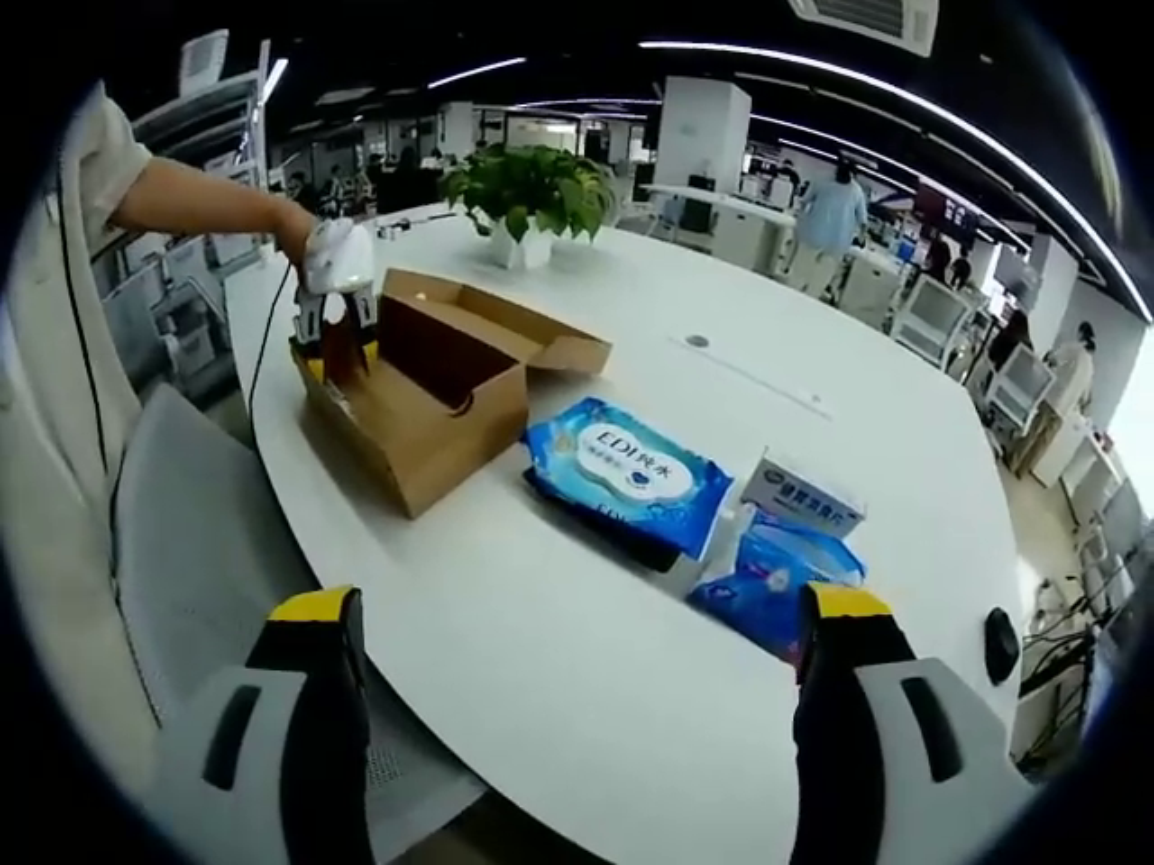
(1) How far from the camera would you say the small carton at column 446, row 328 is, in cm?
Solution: It's about 39.9 centimeters away.
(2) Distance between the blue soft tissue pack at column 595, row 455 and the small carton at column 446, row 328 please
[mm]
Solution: roughly 223 millimeters
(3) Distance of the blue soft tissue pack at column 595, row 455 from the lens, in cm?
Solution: Maybe 32.7 centimeters.
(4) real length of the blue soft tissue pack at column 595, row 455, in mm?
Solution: Best guess, 172 millimeters.
